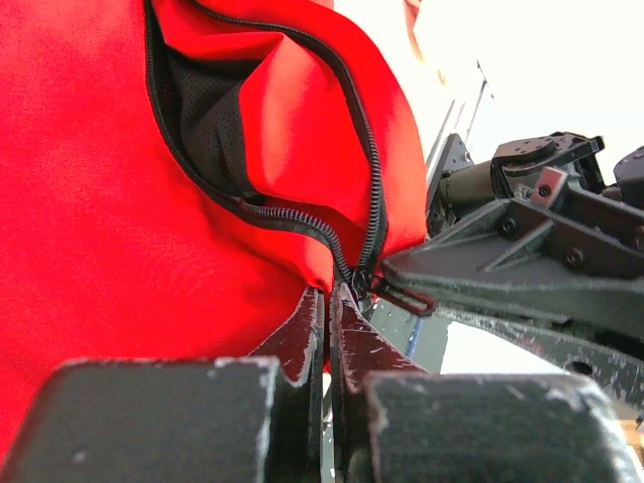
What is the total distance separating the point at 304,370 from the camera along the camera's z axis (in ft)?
0.237

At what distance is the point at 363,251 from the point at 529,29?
0.597 meters

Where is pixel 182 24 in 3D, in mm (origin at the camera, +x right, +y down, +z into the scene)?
(-63, -95, 170)

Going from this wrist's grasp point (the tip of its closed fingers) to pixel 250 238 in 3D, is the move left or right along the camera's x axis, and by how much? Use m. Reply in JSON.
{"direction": "left", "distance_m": 0.032}

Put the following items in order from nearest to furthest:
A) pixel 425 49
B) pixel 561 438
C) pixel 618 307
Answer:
pixel 561 438
pixel 618 307
pixel 425 49

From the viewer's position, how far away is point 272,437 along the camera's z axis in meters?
0.036

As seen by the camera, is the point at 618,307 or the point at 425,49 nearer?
the point at 618,307

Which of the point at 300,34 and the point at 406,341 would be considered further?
the point at 406,341

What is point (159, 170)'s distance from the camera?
173 mm

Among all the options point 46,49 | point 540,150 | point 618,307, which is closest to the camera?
point 618,307

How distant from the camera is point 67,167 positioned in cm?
15.6

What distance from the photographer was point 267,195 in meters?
0.148

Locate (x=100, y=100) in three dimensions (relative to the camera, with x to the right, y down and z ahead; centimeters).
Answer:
(-9.7, -6.0, 16.5)

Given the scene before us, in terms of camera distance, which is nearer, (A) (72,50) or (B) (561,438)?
(B) (561,438)

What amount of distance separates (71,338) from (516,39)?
674 mm

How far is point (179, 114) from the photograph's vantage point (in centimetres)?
17.5

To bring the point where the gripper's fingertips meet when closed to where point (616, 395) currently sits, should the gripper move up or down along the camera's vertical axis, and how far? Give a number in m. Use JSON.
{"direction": "down", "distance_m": 0.037}

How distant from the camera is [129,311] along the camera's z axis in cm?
15.7

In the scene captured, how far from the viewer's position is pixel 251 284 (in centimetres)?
16.3

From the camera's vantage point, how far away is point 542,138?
37.1cm

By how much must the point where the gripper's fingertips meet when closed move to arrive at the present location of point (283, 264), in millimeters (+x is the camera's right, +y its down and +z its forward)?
(-18, -11, 3)

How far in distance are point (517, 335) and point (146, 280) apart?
14.6cm

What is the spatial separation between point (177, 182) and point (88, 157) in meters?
0.036

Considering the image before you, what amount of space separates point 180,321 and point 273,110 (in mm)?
92

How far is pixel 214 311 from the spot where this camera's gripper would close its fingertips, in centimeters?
5.0

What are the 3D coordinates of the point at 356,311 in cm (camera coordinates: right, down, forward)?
(0.9, 2.0, 11.5)

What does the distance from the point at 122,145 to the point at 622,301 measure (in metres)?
0.200
